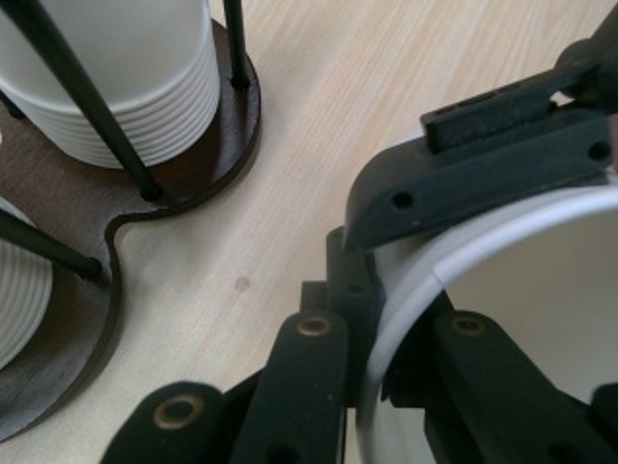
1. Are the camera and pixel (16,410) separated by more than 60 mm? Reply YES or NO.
YES
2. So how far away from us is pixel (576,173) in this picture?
About 69 mm.
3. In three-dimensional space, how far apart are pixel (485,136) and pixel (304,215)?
Straight line: 121 mm.
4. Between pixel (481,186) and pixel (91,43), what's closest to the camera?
Pixel (481,186) is nearer.
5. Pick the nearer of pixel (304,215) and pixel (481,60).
That's pixel (304,215).
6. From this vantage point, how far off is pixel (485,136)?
The camera is 75 mm from pixel (485,136).
